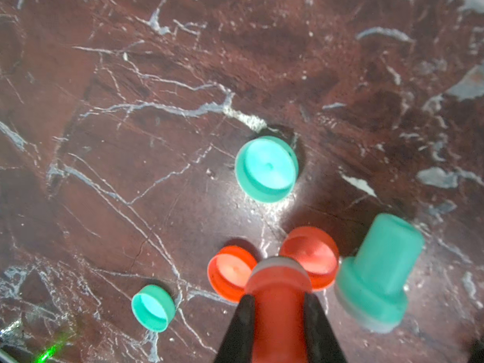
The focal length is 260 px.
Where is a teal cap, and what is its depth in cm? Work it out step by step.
Pixel: (266, 168)
Edge pixels: (252, 140), (281, 199)
Size in the image = √((281 - 252)² + (199 - 140)²) = 66 px
Actual size ≈ 2.7 cm
Depth = focal length · actual size / size in the image = 260 · 2.7 / 66 = 10.6 cm
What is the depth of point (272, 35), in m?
0.101
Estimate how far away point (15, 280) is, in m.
0.216
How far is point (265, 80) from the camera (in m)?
0.106
